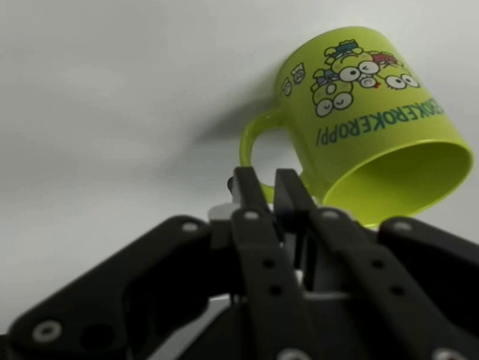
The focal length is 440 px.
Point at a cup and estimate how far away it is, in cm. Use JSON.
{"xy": [368, 125], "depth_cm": 22.7}
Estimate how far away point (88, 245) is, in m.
0.44
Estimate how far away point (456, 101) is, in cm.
35.4
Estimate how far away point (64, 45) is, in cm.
25.1
